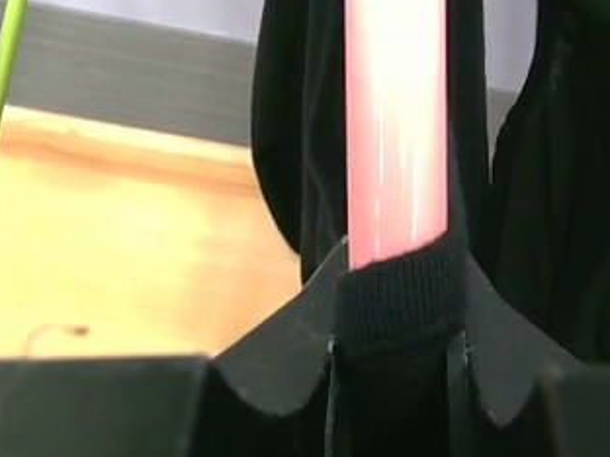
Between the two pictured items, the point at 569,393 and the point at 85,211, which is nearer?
the point at 569,393

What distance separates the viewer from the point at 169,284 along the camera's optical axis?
585mm

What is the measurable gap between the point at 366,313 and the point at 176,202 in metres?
0.54

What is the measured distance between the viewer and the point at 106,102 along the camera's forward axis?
0.67 metres

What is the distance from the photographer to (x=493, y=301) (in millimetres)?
106

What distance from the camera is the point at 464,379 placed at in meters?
0.08

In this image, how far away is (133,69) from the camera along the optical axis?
27.18 inches

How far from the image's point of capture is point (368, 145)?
0.298 ft

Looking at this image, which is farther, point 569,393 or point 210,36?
point 210,36

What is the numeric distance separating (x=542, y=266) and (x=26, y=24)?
0.54 m

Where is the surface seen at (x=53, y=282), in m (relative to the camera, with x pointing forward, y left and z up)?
(0.587, 0.178, -0.037)

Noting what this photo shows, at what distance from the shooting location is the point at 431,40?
92 millimetres

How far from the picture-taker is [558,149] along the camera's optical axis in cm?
34.8

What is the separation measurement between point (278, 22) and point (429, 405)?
1.034ft

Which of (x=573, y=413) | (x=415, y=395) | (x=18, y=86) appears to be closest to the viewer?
(x=573, y=413)

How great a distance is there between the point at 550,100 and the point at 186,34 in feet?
1.46

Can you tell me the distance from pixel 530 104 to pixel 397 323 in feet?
0.96

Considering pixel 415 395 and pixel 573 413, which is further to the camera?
pixel 415 395

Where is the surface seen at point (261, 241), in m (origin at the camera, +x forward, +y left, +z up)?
(0.599, 0.032, -0.009)

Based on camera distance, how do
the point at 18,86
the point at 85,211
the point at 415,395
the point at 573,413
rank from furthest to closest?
the point at 18,86 → the point at 85,211 → the point at 415,395 → the point at 573,413

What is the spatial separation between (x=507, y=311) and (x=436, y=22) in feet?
0.13

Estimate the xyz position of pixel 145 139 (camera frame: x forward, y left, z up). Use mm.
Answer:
(591, 117, 67)

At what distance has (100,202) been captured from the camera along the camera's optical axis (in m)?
0.62
